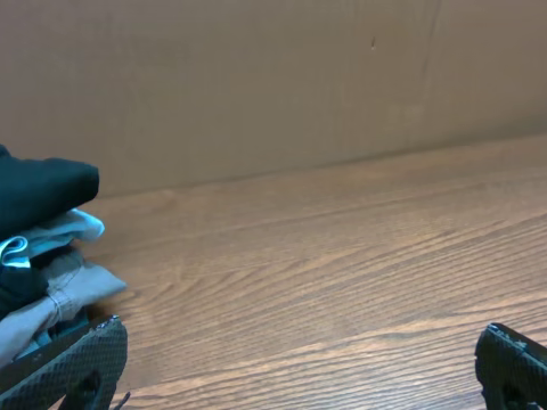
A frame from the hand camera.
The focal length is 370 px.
The lateral offset of the dark cloth at pixel (2, 193) from the gripper fingertips is 0.216 meters left.
The remaining forward travel before the fingers are even with the dark cloth at pixel (2, 193) is 0.168 meters.
